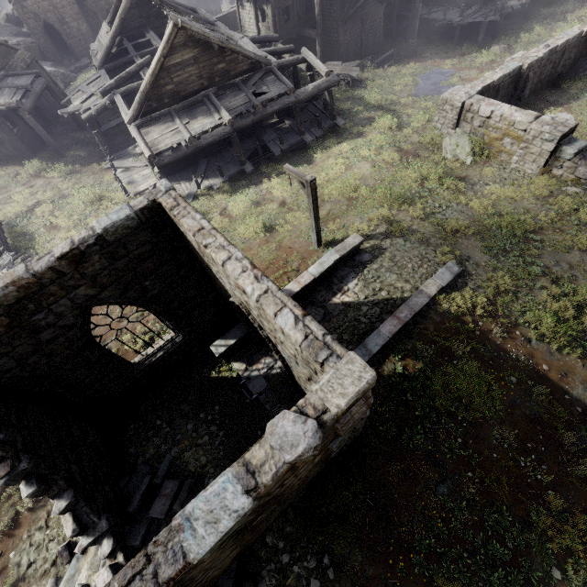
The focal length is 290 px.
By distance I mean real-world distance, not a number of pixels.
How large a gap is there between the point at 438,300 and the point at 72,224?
1822cm

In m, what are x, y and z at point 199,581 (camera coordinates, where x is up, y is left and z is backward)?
(-4.15, 1.36, -4.23)

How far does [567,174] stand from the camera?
1278 centimetres

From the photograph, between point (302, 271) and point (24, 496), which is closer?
point (24, 496)

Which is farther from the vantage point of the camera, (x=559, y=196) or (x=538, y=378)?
(x=559, y=196)

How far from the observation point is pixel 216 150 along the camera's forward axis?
60.2 ft

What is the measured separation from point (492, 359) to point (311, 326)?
21.1 ft

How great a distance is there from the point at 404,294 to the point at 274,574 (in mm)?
8026

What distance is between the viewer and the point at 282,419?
340 cm

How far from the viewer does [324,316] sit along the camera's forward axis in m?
10.1

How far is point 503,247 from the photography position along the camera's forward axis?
10.7 meters

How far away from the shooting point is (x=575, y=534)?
559cm

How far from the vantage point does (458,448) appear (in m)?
6.77

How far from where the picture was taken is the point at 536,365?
780 centimetres

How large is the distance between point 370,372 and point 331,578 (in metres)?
5.63

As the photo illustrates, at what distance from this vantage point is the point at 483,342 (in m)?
8.02

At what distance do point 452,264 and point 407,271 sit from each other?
4.63 feet

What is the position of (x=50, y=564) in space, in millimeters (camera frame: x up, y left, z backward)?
(-6619, 5925, -7168)

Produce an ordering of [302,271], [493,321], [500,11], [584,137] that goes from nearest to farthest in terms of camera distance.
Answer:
[493,321] < [302,271] < [584,137] < [500,11]

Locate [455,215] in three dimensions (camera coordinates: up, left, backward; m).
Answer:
(3.16, -6.60, -11.96)

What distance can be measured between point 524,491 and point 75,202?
73.8ft

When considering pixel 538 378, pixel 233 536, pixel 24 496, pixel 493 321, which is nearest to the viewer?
pixel 233 536
